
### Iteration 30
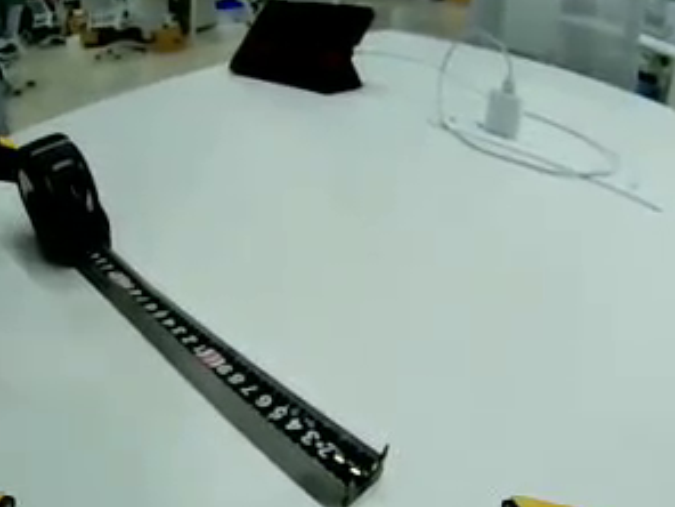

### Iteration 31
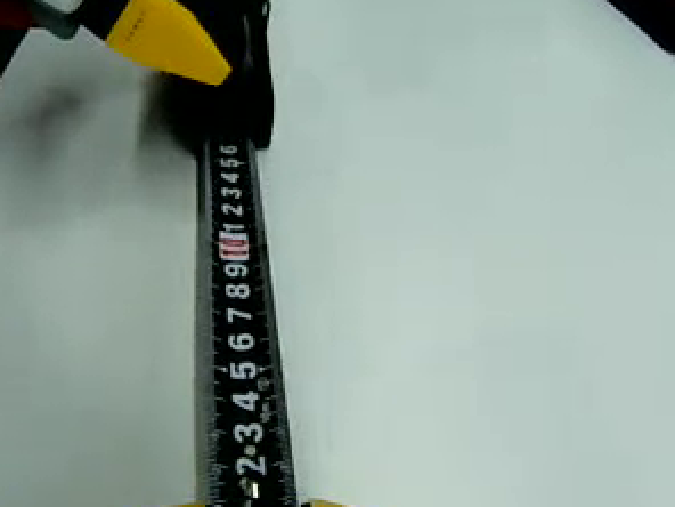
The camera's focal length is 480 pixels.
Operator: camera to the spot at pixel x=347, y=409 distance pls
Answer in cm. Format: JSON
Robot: {"estimate_cm": 15.0}
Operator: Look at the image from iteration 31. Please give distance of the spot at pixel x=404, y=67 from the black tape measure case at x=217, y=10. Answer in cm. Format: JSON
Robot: {"estimate_cm": 12.7}
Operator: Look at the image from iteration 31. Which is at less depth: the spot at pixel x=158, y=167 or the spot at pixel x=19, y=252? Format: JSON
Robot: {"estimate": "spot at pixel x=19, y=252"}
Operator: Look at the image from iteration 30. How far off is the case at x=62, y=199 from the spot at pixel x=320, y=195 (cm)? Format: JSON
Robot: {"estimate_cm": 19.9}
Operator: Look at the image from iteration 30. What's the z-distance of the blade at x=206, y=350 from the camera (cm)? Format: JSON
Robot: {"estimate_cm": 23.7}
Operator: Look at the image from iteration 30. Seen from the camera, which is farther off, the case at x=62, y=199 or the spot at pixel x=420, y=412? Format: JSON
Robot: {"estimate": "case at x=62, y=199"}
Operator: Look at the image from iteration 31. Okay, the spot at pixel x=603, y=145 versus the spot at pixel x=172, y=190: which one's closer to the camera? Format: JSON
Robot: {"estimate": "spot at pixel x=172, y=190"}
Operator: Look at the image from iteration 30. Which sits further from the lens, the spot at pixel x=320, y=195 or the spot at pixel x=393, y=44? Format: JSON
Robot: {"estimate": "spot at pixel x=393, y=44"}
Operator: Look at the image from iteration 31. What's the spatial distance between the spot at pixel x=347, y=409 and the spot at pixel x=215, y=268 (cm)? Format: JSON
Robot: {"estimate_cm": 6.3}
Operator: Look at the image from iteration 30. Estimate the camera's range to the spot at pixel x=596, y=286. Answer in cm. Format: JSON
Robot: {"estimate_cm": 30.6}
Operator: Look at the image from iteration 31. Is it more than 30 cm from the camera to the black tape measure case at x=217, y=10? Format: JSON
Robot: {"estimate": false}
